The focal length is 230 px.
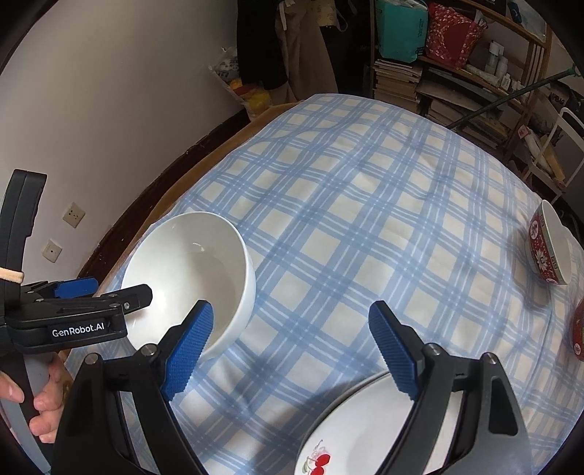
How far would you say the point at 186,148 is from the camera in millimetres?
934

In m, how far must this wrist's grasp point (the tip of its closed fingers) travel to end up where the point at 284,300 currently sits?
0.070

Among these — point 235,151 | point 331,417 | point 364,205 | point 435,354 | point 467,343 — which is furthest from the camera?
point 235,151

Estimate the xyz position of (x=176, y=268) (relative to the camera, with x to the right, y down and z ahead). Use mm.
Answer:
(-117, 26, 209)

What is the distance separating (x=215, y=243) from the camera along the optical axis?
19.6 cm

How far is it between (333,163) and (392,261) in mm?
142

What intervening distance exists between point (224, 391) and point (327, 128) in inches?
14.53

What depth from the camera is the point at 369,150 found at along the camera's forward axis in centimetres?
27.5

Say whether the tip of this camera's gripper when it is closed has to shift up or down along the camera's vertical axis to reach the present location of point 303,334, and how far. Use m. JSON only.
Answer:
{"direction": "down", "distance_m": 0.041}

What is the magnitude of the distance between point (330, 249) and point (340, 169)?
10.8 centimetres

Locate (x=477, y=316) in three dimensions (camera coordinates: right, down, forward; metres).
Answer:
(0.181, 0.072, 0.155)

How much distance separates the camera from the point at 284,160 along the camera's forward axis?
0.293m

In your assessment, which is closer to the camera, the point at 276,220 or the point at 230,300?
the point at 230,300

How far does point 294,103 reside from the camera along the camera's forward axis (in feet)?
1.382

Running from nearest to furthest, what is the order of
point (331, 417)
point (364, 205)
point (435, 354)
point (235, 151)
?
point (435, 354)
point (331, 417)
point (364, 205)
point (235, 151)

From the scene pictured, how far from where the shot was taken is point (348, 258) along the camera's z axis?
202 millimetres

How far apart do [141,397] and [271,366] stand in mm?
142

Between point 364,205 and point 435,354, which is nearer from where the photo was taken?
point 435,354

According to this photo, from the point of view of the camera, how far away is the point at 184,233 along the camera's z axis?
200 millimetres

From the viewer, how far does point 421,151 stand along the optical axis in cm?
26.8

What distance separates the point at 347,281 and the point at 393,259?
1.90 inches

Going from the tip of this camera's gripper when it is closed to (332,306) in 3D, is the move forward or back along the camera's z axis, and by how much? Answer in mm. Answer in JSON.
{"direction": "forward", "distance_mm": 56}

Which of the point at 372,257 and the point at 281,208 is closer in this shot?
the point at 372,257

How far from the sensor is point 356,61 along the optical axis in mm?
712

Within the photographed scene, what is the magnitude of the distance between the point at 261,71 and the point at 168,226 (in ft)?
2.732

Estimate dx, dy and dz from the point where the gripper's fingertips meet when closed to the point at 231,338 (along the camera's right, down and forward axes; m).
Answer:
(-0.043, 0.030, 0.015)

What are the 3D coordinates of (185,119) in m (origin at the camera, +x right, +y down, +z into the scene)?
(-0.477, -0.557, 0.828)
